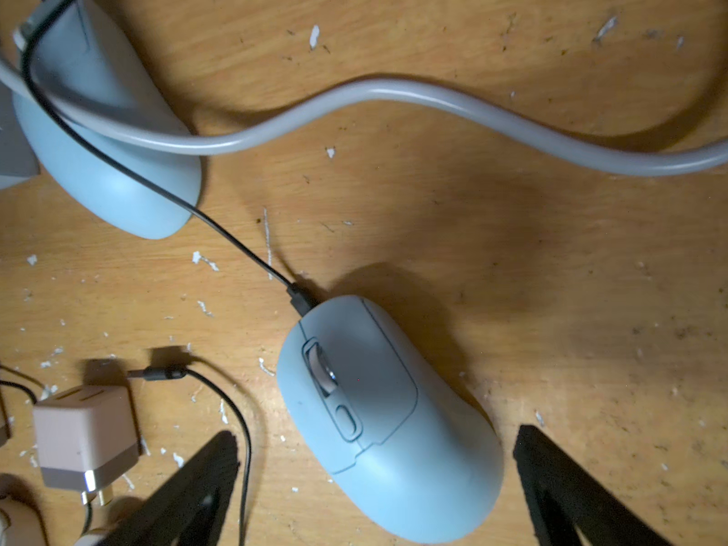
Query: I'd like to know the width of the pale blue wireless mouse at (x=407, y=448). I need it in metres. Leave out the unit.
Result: 0.054
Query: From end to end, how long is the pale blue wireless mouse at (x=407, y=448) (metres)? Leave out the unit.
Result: 0.098
